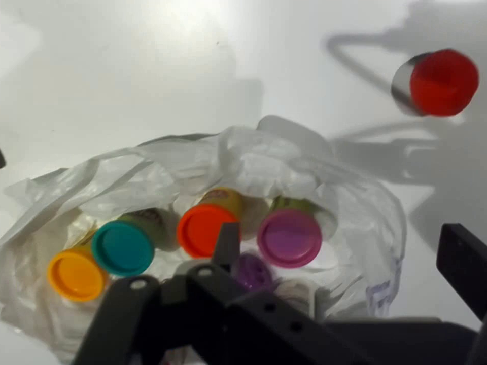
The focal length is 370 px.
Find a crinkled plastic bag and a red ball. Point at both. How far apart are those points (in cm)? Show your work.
Crinkled plastic bag: at (157, 174), depth ≈ 30.3 cm
Red ball: at (443, 84), depth ≈ 24.8 cm
Offset across the image ≈ 21.6 cm
Depth offset = 30.3 - 24.8 = 5.5 cm
Distance = √(offset across the image² + depth offset²) = √(21.6² + 5.5²) = 22.3 cm
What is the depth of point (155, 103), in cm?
31.2
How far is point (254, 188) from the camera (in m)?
0.288
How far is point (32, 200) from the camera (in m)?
0.294
